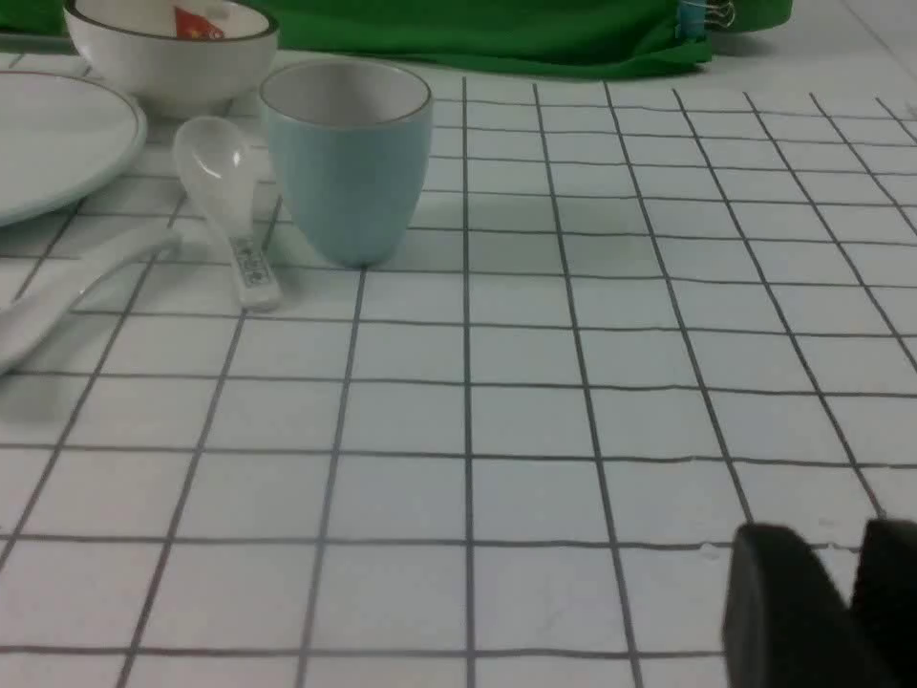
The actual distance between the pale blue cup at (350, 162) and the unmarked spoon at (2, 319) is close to 15.8 cm.
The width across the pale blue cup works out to 6.9 cm.
